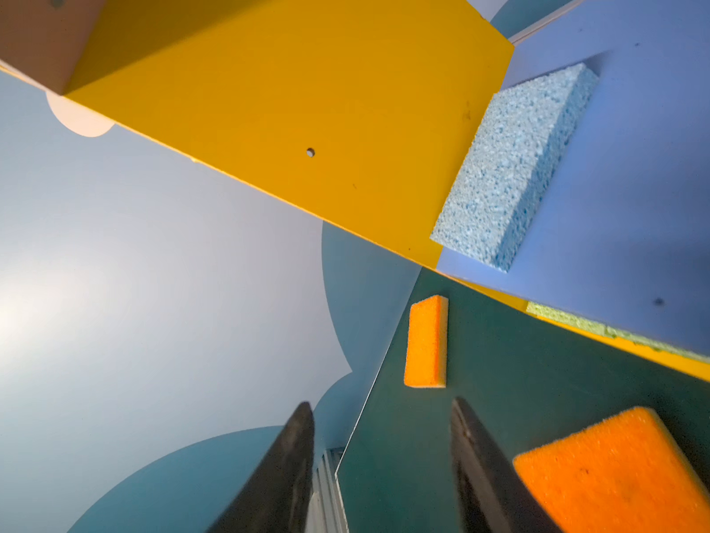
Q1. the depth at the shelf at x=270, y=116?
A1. The shelf at x=270, y=116 sits about 19.6 centimeters away.

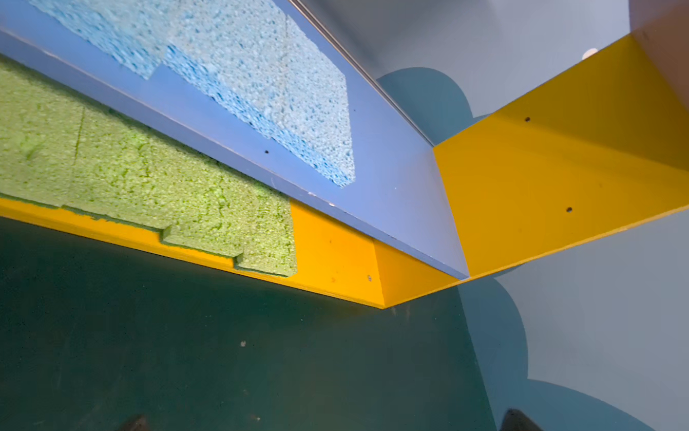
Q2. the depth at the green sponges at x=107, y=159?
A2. The green sponges at x=107, y=159 sits about 23.9 centimeters away.

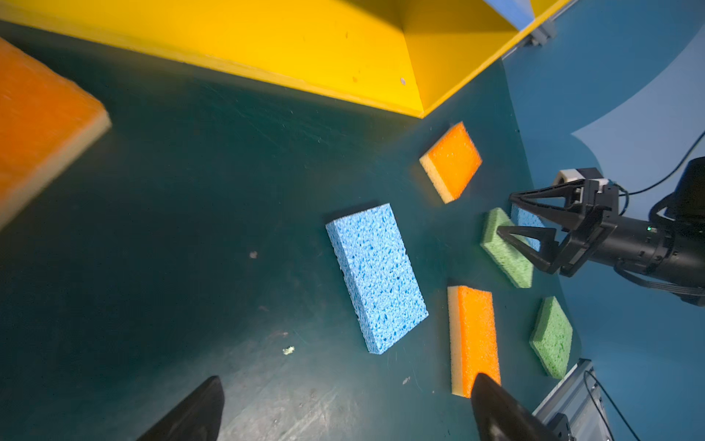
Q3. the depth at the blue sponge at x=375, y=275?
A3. The blue sponge at x=375, y=275 sits about 23.1 centimeters away.

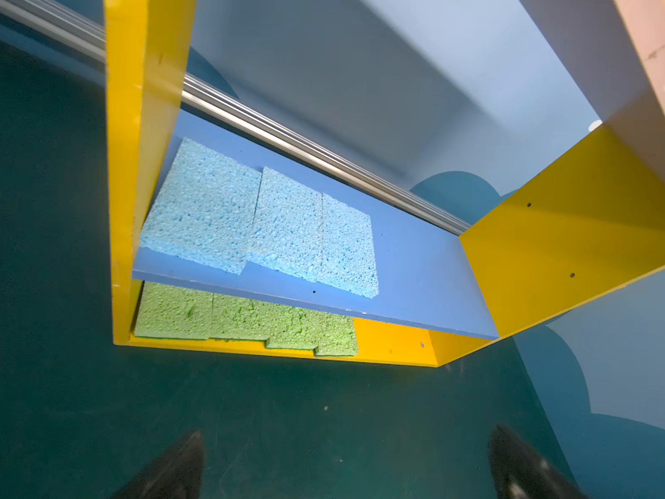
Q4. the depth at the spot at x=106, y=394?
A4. The spot at x=106, y=394 sits about 27.0 centimeters away.

